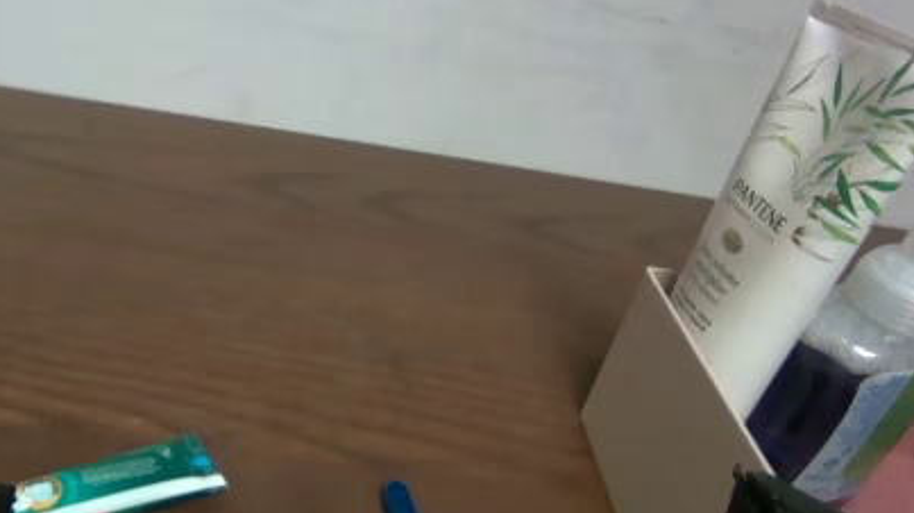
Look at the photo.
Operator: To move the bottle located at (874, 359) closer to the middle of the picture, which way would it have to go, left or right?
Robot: Left.
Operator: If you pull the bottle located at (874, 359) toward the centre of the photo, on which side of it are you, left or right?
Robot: Left.
